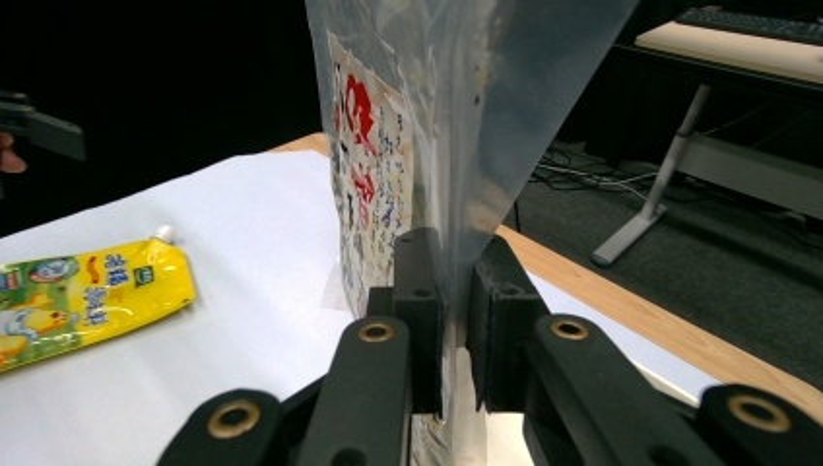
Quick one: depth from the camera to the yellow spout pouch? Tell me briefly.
The yellow spout pouch sits about 41.2 centimetres away.
